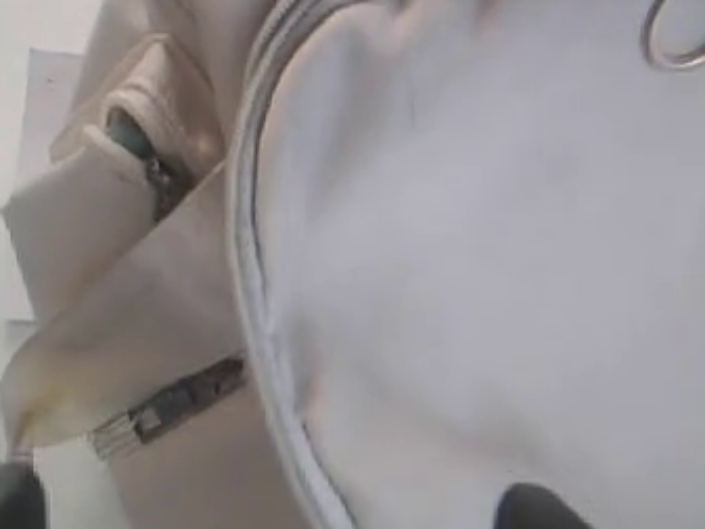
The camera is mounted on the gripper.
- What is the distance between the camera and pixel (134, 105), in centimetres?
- about 23.3 centimeters
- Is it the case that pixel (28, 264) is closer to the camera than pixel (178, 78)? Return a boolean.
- false
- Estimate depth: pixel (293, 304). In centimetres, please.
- about 22.4 centimeters
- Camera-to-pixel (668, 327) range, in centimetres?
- about 30.9 centimeters
